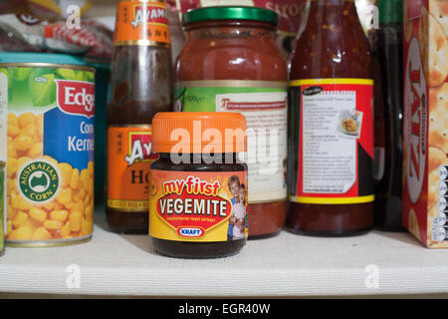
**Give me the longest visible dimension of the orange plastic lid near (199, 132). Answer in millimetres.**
About 53mm.

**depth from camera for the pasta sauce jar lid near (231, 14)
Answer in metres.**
0.51m from the camera.

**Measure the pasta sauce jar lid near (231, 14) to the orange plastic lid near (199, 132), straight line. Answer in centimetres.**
Roughly 10cm.

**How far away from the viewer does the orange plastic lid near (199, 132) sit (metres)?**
0.46m.

